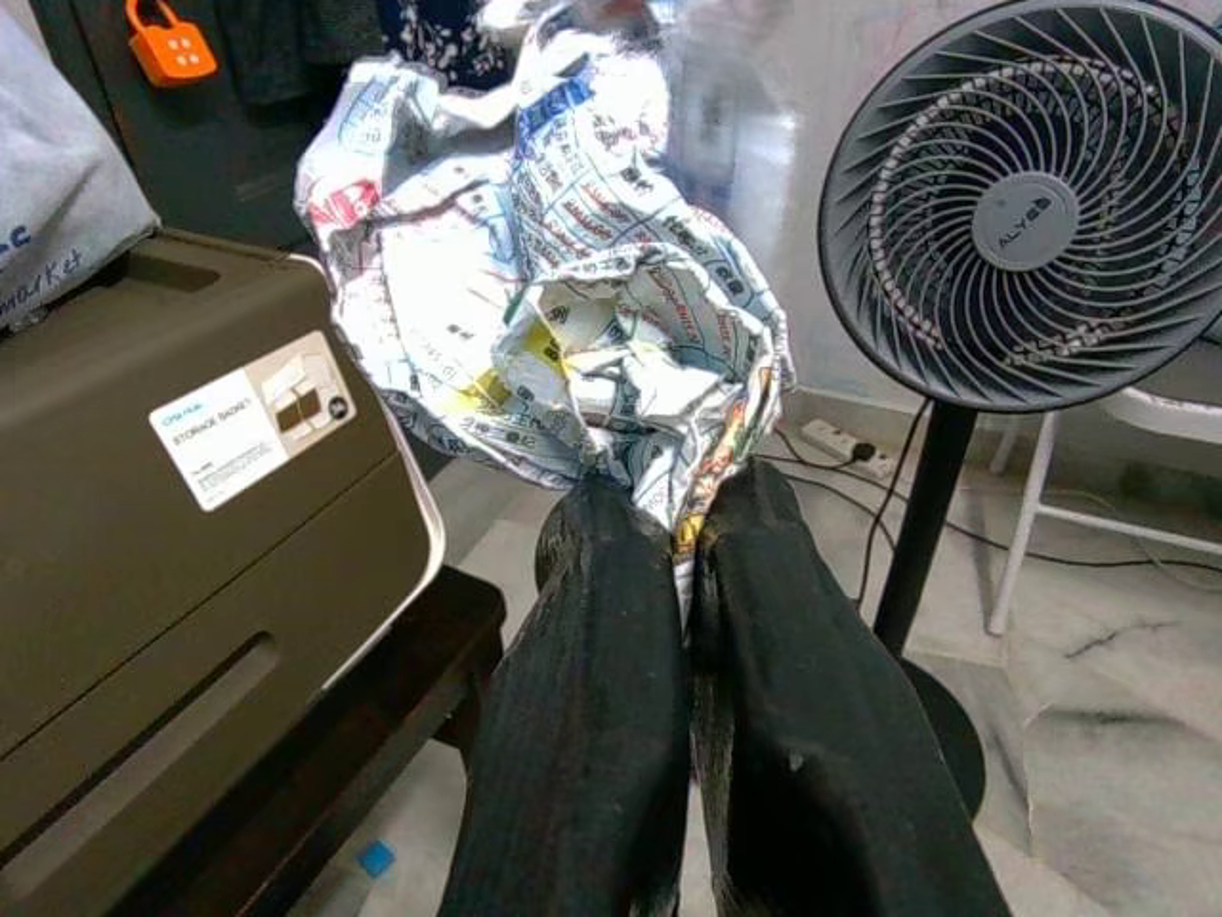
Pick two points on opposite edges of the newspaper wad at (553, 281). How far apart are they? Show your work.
Real size ≈ 5.5 cm
Endpoints: (445, 452), (666, 105)
Apparent size = √((666 − 445)² + (452 − 105)²) = 411 px
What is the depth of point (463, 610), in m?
0.560
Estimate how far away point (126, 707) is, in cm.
31.6
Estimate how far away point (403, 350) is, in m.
0.100
